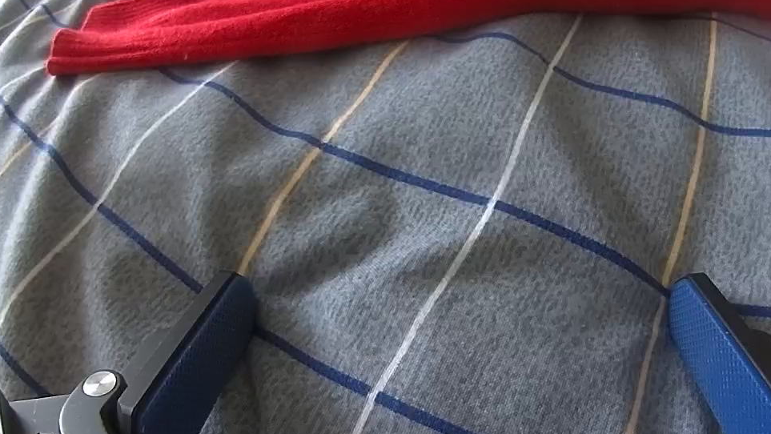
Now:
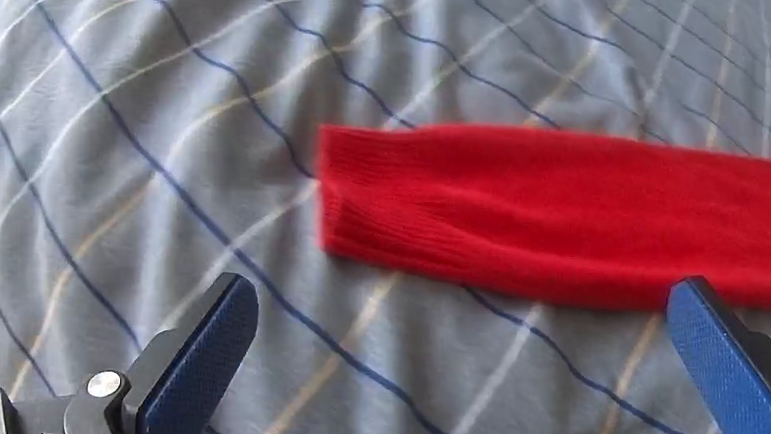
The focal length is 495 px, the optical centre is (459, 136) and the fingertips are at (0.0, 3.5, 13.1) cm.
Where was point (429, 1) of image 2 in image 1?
out of view
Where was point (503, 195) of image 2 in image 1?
out of view
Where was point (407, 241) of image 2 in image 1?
[121, 44]
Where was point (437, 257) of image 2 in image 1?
[146, 45]
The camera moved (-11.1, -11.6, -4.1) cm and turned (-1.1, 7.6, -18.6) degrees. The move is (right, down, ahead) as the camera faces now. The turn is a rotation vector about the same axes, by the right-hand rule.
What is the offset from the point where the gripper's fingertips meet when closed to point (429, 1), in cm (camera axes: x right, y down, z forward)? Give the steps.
Same point in image 1: out of view, so can't triangulate
Estimated depth ≈ 28.2 cm
Right of the camera ≈ -1.8 cm
Down from the camera ≈ -7.9 cm
Offset = (right, down, depth) − fingertips = (-1.8, -7.9, 28.2) − (0.0, 3.5, 13.1) = (-1.8, -11.4, 15.1) cm
Would the fingertips close on that exact spot? no
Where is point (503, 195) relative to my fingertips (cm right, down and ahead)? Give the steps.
Same point in image 1: out of view, so can't triangulate
Estimated depth ≈ 20.8 cm
Right of the camera = (x − centre x) × depth ÷ focal length = (503 − 459) × 20.8 ÷ 495 = 1.8 cm
Down from the camera = (y − centre y) × depth ÷ focal length = (195 − 136) × 20.8 ÷ 495 = 2.5 cm
Offset = (right, down, depth) − fingertips = (1.8, 2.5, 20.8) − (0.0, 3.5, 13.1) = (1.8, -1.0, 7.7) cm
Would the fingertips close on that exact spot? no
